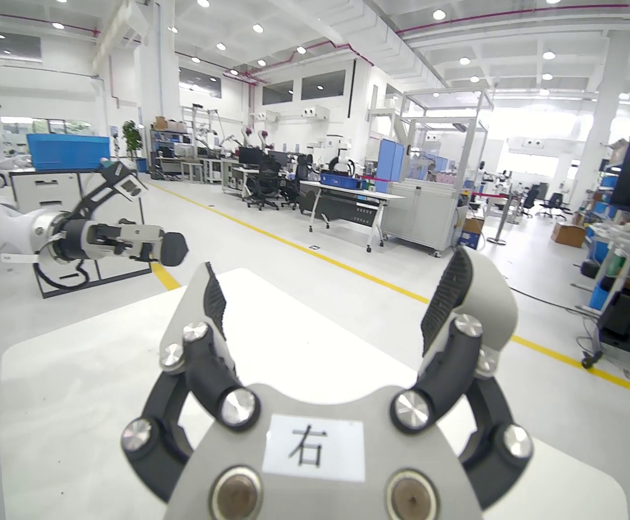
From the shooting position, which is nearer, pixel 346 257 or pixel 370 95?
pixel 346 257

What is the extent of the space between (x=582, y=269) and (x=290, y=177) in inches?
197.54

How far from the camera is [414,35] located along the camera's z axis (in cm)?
456.9

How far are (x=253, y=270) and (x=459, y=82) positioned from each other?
7.849m

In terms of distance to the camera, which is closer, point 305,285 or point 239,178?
point 305,285

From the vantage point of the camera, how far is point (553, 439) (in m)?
0.960

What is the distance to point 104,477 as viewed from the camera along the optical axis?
0.861 ft

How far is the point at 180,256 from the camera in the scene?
0.352 meters

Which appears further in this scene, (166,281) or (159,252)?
(166,281)

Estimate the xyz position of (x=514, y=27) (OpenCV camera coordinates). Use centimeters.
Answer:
(344.2, -392.5, 384.9)

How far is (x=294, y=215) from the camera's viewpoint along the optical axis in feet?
14.902

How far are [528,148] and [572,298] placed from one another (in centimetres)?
536.1

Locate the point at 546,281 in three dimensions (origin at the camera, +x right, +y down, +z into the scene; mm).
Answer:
(2621, 416, 2650)

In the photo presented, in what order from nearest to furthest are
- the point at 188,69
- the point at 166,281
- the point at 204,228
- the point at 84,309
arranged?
the point at 84,309 → the point at 166,281 → the point at 204,228 → the point at 188,69

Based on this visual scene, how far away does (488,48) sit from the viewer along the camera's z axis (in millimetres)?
4665

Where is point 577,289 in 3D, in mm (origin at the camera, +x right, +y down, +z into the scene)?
(2880, 486, 2495)

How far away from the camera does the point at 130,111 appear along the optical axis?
5545mm

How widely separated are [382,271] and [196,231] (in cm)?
261.3

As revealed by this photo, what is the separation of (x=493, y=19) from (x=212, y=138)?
6491 millimetres

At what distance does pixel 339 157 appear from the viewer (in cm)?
428.2

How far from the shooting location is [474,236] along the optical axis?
142.07 inches

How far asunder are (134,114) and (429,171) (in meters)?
7.101

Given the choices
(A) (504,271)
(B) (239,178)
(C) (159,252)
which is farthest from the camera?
(B) (239,178)
